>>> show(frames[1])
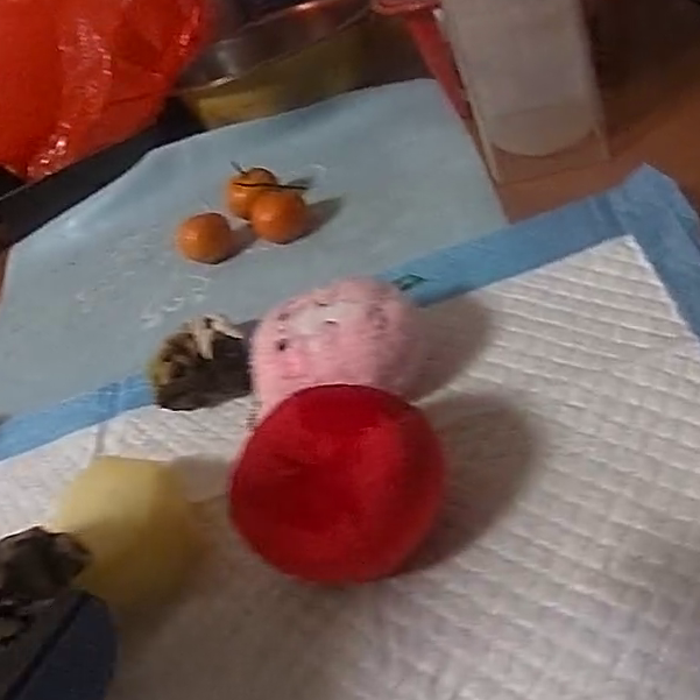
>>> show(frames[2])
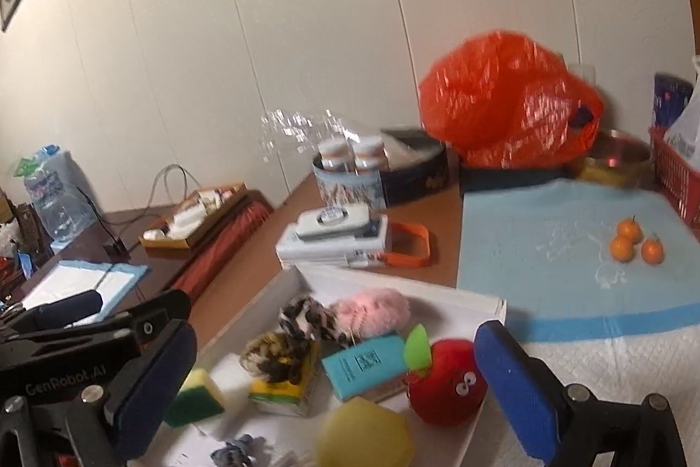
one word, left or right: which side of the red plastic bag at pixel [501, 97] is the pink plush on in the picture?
left

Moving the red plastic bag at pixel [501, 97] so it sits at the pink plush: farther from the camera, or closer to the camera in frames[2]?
closer

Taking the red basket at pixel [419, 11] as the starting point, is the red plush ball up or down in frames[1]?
down

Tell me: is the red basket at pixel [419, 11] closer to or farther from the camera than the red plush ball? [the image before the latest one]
farther

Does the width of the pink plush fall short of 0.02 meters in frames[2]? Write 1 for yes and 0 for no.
0

